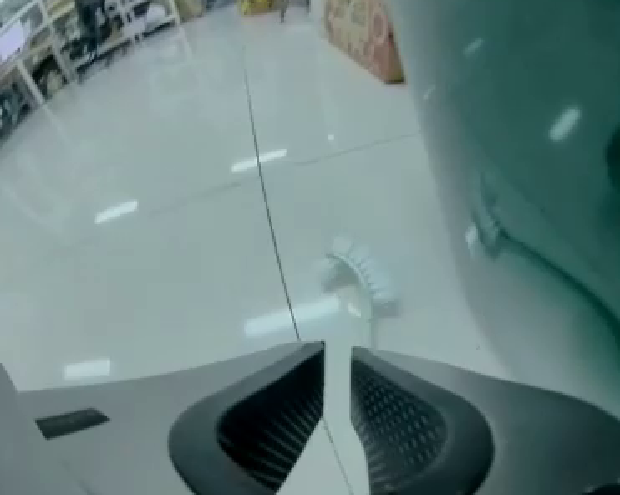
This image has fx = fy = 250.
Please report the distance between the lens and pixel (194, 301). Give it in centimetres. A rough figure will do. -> 36 centimetres.
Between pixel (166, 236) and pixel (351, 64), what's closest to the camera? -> Pixel (166, 236).
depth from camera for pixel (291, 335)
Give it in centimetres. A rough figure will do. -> 31 centimetres.
